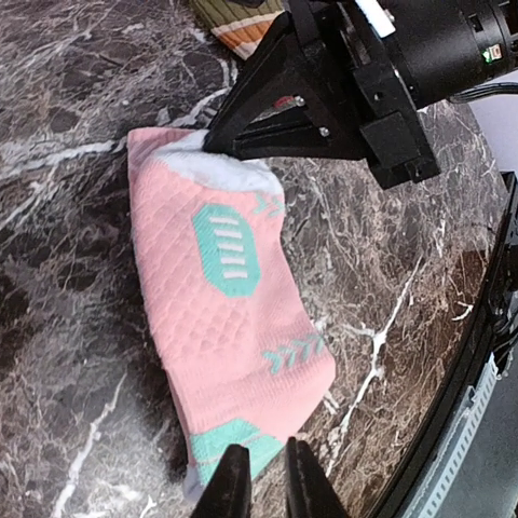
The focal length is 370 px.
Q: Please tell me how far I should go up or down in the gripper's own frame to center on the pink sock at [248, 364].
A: The TCP, moving up or down in the gripper frame to center on the pink sock at [248, 364], needs to go 3.2 cm down.
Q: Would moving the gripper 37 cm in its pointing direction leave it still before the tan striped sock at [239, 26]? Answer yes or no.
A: no
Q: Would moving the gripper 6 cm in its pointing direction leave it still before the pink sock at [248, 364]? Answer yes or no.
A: yes
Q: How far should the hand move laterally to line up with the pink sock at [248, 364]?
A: The off-center distance of the pink sock at [248, 364] from the gripper centerline is 0.8 cm to the left.
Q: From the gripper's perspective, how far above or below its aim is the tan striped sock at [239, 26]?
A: In the gripper's frame, the tan striped sock at [239, 26] sits relative to its pointing line, up or down, at 14.8 cm up.
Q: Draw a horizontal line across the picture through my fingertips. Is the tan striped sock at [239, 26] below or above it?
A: The tan striped sock at [239, 26] appears above the fingertips in the picture.
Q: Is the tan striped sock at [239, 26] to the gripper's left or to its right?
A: Horizontally, the tan striped sock at [239, 26] is offset from the gripper to the left.
